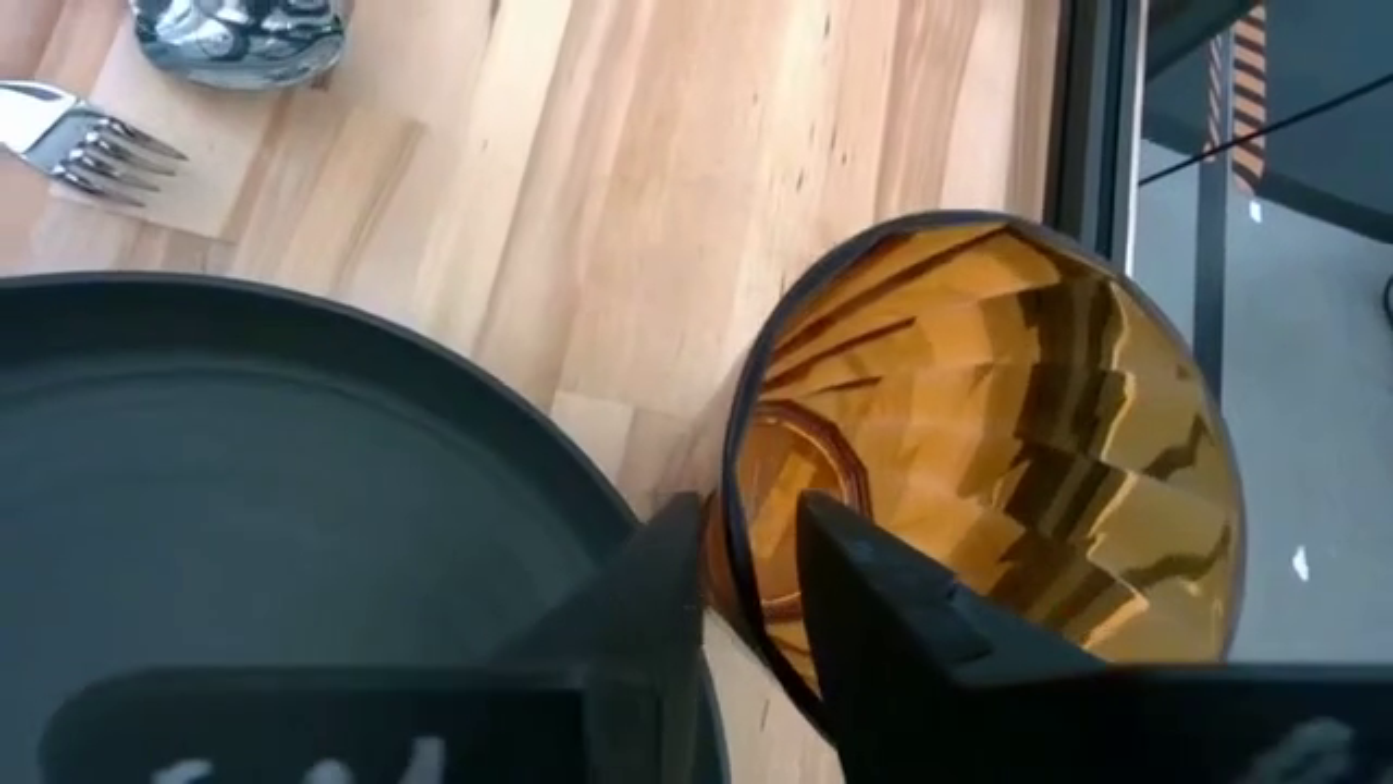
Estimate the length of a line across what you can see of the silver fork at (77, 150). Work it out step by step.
Real size ≈ 2.2 cm
Opposite edges: (61, 182), (99, 109)
Apparent size = √((99 − 61)² + (182 − 109)²) = 82 px
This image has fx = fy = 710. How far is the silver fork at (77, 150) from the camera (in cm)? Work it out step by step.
Distance = focal length × real size / apparent size = 710 × 2.2 / 82 = 19.0 cm
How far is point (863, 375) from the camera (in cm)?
16.6
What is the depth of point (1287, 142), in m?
1.452
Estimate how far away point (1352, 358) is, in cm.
140.3
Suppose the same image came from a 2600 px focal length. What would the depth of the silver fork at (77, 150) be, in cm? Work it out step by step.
Distance = focal length × real size / apparent size = 2600 × 2.2 / 82 = 69.8 cm
